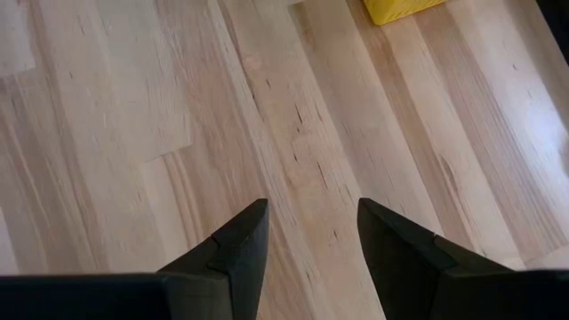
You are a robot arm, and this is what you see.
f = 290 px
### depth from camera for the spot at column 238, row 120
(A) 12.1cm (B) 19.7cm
B

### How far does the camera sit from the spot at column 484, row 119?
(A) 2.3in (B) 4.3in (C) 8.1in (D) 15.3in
C

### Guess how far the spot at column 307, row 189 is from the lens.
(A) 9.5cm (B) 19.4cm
B

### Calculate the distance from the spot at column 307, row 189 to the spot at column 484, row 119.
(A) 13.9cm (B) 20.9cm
A

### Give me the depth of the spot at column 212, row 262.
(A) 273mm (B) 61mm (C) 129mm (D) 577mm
B

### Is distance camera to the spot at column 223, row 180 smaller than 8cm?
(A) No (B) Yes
A

